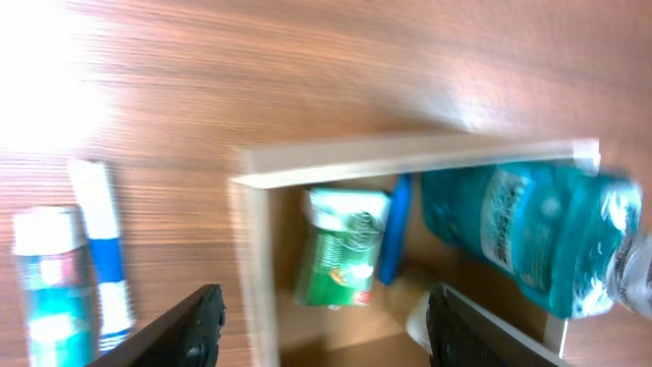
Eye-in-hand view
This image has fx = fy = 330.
**Question:** Would the fingertips undershoot the toothbrush near x=89, y=172 if the gripper advanced 5.8 cm?
[A] No
[B] Yes
**Answer:** [B]

**Question:** The teal bottle near x=542, y=217 stays put; if you carried the toothbrush near x=89, y=172 there, would you move it right or left across the image?
[A] left
[B] right
**Answer:** [B]

**Question:** gripper goes 13 cm forward, fingertips short of the teal bottle near x=542, y=217?
[A] No
[B] Yes
**Answer:** [A]

